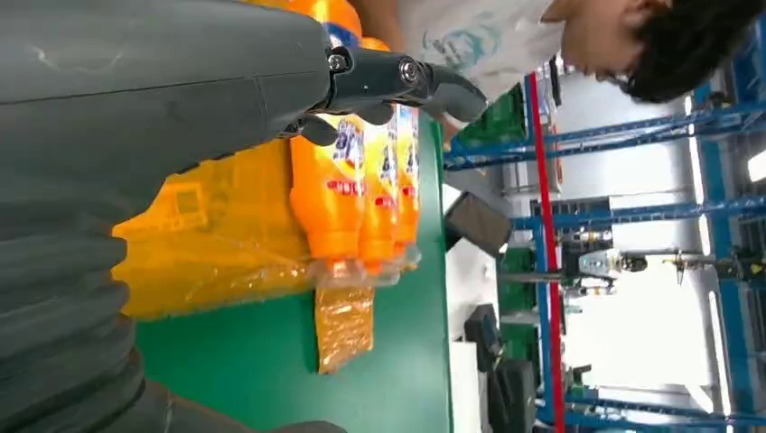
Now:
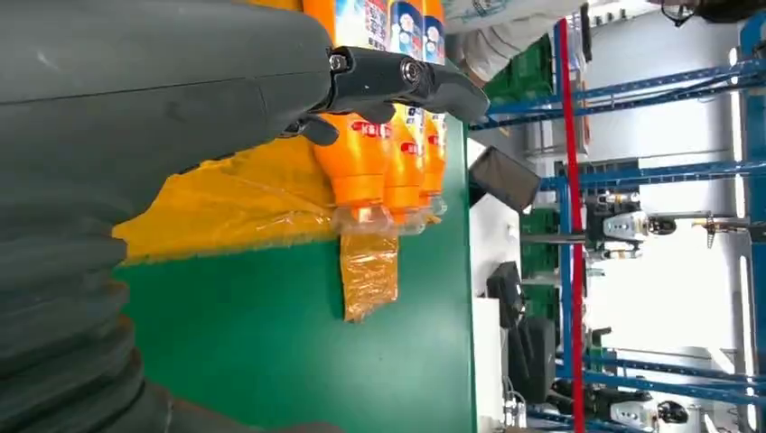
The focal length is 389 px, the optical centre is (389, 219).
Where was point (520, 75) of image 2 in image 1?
[495, 119]
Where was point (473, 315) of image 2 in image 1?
[450, 361]
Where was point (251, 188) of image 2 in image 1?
[227, 246]
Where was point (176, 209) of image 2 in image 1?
[150, 270]
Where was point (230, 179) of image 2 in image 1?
[205, 238]
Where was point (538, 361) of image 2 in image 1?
[518, 405]
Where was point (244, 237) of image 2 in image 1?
[218, 294]
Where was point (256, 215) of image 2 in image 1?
[230, 271]
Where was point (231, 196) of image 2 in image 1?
[207, 254]
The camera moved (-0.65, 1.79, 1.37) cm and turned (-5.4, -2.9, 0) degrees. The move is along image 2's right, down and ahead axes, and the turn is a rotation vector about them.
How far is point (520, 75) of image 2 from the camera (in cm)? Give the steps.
In image 1: (495, 119)
Lens distortion: small
With the camera's turn undone = (495, 119) rotated by (5.4, 2.9, 0) degrees = (520, 77)
Parallax in y = 77 - 75 = 2 px, too small to triangulate
Depth by eye ≈ 250.1 cm
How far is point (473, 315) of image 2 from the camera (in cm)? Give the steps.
In image 1: (450, 361)
Lens distortion: small
With the camera's turn undone = (450, 361) rotated by (5.4, 2.9, 0) degrees = (468, 322)
Parallax in y = 322 - 315 = 7 px, too small to triangulate
Depth by eye ≈ 84.3 cm
